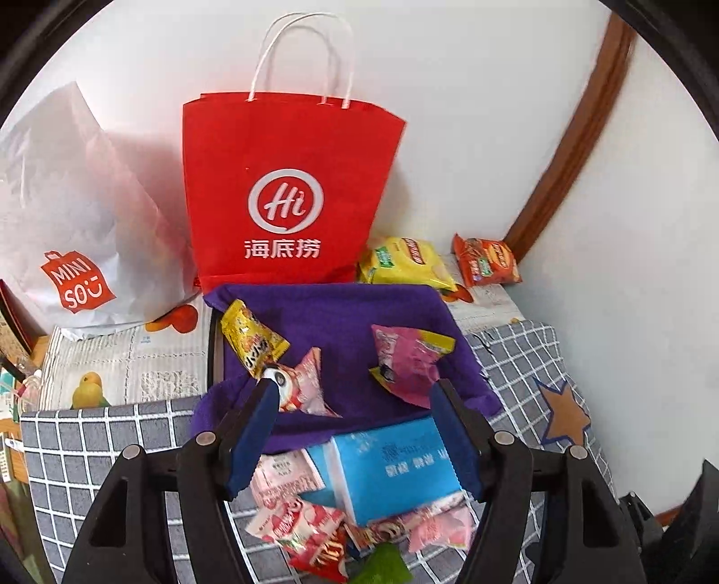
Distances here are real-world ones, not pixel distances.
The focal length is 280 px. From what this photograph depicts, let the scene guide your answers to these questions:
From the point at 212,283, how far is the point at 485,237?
600 mm

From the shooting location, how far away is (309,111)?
210mm

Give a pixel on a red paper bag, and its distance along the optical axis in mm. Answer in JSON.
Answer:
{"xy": [288, 194], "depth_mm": 278}

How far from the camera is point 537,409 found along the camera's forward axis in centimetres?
36.4

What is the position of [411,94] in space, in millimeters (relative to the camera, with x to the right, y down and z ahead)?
(82, -314, 301)

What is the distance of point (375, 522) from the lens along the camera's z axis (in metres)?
0.189

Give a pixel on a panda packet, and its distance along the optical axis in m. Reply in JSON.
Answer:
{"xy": [305, 382], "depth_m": 0.264}

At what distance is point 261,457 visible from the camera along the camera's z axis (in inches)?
8.94

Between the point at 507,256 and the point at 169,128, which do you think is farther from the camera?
the point at 507,256

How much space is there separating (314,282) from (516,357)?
1.206 feet

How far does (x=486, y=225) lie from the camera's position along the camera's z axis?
1.896ft

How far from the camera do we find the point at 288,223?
30.8 centimetres

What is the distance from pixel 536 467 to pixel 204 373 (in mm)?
330

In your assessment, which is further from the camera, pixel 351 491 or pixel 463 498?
pixel 463 498

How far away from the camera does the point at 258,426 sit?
8.8cm

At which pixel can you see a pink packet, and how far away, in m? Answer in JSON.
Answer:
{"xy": [409, 359], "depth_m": 0.301}

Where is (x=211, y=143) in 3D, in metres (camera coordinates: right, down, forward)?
(-0.136, -0.160, 0.201)

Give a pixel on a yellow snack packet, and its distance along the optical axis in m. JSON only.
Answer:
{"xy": [250, 336], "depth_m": 0.288}

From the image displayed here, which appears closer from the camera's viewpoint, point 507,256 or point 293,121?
point 293,121

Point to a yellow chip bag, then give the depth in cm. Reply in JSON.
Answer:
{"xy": [405, 263], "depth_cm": 45.5}

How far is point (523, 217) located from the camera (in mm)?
566

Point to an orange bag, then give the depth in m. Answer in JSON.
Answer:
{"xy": [486, 261], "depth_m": 0.546}

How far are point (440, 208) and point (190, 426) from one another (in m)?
0.542
